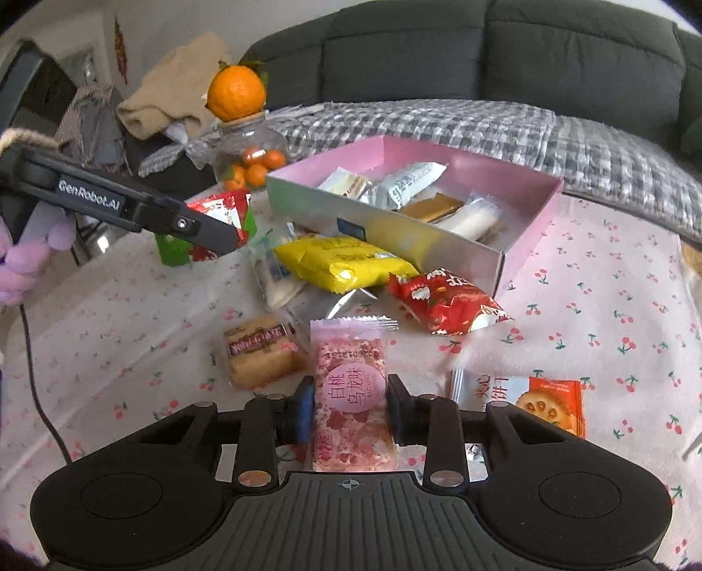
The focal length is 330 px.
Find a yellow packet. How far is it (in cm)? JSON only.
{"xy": [342, 264], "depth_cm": 18.9}
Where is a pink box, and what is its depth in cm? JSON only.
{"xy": [527, 191], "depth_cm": 31.0}
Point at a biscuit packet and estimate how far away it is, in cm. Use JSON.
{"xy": [554, 401], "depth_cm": 13.3}
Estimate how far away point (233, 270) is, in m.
0.300
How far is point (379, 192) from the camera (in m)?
0.301
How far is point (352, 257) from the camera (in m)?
0.199
